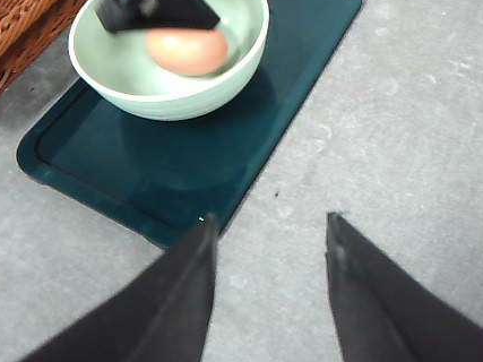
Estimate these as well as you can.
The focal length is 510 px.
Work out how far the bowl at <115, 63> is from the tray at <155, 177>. I get 0.088m.
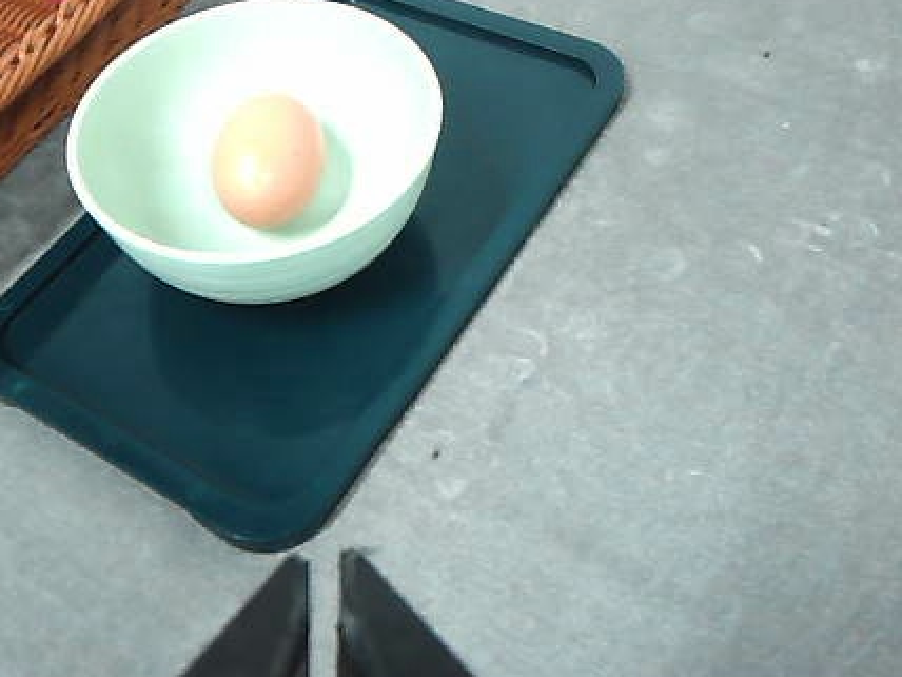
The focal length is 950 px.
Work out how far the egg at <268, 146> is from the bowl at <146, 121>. I get 0.049m.
